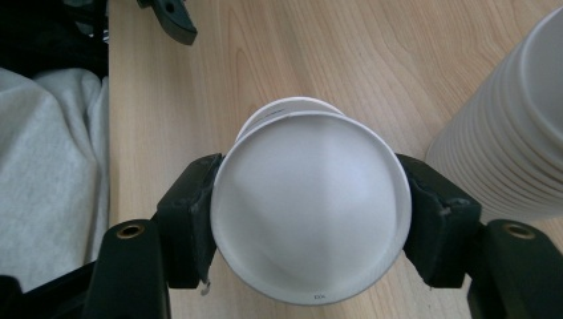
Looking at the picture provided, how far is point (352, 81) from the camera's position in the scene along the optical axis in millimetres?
230

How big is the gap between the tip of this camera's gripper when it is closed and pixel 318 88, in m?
0.138

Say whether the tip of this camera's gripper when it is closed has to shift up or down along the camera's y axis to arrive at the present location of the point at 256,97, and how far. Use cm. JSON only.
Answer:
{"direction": "up", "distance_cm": 5.8}

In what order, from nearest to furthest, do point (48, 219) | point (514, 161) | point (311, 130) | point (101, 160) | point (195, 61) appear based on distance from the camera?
point (311, 130)
point (514, 161)
point (48, 219)
point (101, 160)
point (195, 61)

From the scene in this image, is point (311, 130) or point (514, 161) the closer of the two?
point (311, 130)

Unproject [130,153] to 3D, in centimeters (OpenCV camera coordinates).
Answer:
(-12.7, -0.5, 24.4)

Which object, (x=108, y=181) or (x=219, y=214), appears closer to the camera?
(x=219, y=214)

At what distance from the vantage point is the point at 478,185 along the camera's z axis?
142 millimetres

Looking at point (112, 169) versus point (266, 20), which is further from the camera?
point (266, 20)

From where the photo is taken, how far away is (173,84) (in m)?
0.259

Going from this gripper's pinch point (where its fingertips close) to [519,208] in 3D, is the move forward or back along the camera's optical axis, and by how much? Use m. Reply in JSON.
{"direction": "forward", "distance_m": 0.023}

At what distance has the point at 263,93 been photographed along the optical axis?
24.0 cm

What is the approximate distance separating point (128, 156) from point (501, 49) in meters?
0.308

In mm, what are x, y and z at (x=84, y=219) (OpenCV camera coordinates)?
(-140, 43, 204)

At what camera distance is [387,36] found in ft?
0.779

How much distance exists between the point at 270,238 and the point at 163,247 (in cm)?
2.6

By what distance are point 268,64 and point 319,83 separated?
0.048m

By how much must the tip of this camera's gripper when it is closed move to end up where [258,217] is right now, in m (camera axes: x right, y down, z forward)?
(-0.015, 0.009, -0.037)

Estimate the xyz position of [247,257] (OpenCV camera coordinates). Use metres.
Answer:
(-0.009, 0.026, 0.076)

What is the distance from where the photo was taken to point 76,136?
0.753 feet

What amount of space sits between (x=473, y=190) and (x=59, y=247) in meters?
0.254

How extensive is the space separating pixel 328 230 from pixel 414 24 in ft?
0.752

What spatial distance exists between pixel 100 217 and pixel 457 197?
24.0cm

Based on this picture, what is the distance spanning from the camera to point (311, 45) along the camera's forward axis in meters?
0.247

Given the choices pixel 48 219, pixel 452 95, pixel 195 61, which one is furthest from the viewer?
pixel 195 61

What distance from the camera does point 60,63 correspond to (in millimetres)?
291

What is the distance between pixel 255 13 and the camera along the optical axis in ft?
0.883
